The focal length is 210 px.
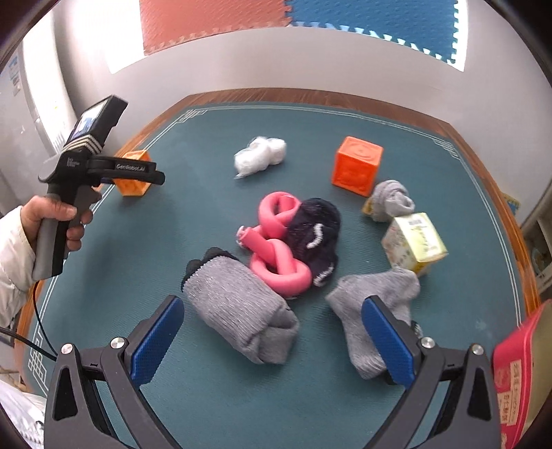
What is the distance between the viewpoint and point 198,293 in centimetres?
15.1

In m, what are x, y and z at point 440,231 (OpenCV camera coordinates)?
(0.227, -0.005, 0.218)

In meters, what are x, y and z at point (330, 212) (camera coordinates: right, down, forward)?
(0.054, -0.021, 0.188)

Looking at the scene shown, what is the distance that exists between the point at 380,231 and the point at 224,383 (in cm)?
22.7

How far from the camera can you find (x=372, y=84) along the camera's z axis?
492 millimetres

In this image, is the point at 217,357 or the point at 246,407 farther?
the point at 217,357

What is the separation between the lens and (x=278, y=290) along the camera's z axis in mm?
167

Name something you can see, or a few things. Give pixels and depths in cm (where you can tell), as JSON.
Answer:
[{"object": "yellow box", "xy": [416, 242], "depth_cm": 16.0}, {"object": "pink twisted tube", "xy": [276, 249], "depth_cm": 18.9}, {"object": "folded grey sock", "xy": [238, 307], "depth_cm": 13.4}, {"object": "orange block", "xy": [134, 188], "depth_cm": 28.1}, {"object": "red container", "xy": [518, 380]}, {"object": "orange cube", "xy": [357, 166], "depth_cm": 23.1}]

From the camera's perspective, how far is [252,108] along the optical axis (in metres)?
0.452

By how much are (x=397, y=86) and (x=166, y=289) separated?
0.794 meters

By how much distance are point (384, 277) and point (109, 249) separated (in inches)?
12.76

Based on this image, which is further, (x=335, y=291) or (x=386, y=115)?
(x=386, y=115)

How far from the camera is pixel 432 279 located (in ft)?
0.600

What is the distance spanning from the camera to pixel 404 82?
444 millimetres

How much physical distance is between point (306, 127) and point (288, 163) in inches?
5.39

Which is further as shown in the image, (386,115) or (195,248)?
(386,115)

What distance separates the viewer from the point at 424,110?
0.487 meters

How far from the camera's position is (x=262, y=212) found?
21.0 cm
